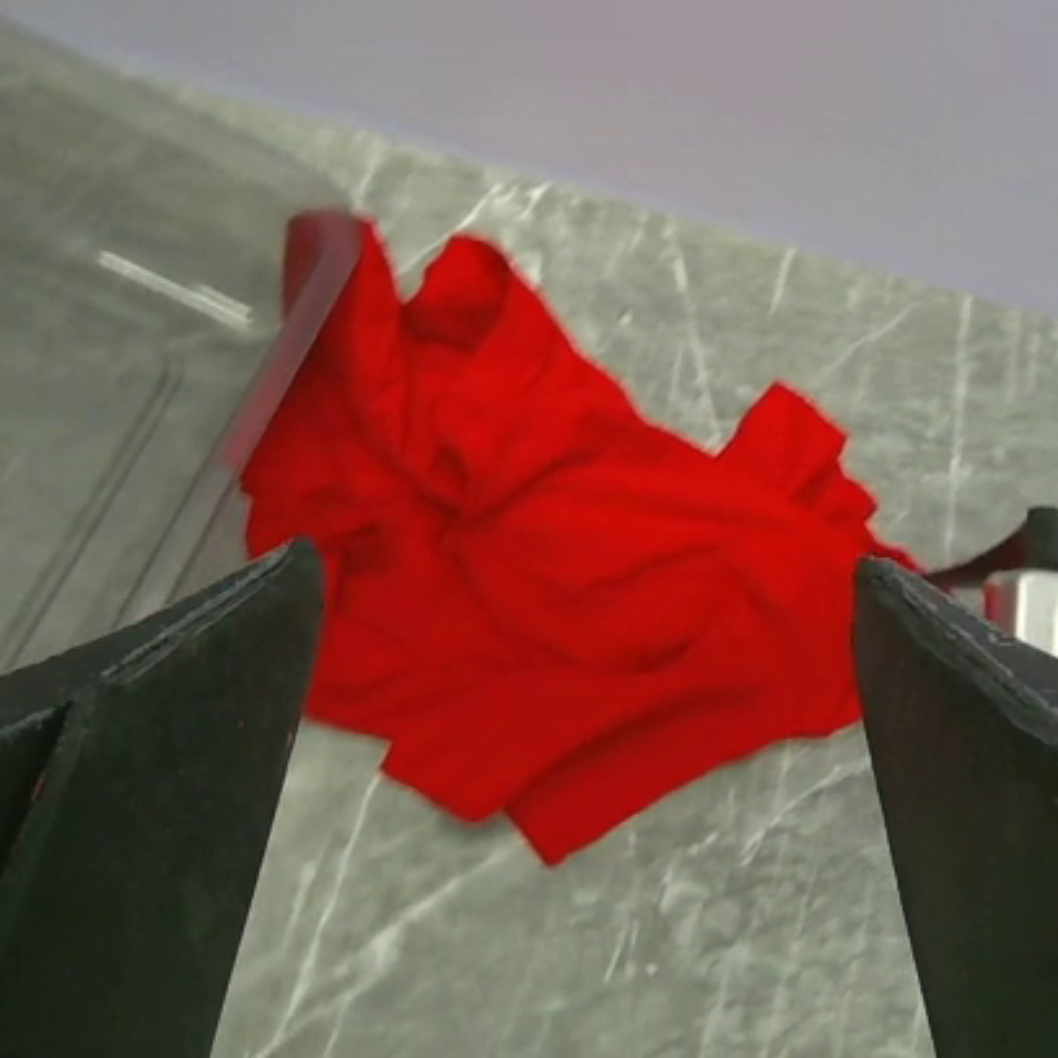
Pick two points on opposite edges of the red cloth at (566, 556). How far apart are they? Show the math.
True size ≈ 21.7 cm
Opposite edges: (444, 808), (637, 412)
Size in the image = √((637 − 444)² + (808 − 412)²) = 441 px
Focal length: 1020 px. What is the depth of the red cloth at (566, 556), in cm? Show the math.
Depth = focal length × true size ÷ size in the image = 1020 × 21.7 ÷ 441 = 50.2 cm
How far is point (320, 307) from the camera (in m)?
0.448
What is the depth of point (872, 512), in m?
0.599
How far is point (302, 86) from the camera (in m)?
0.587
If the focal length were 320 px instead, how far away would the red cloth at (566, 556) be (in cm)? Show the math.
Depth = focal length × true size ÷ size in the image = 320 × 21.7 ÷ 441 = 15.7 cm
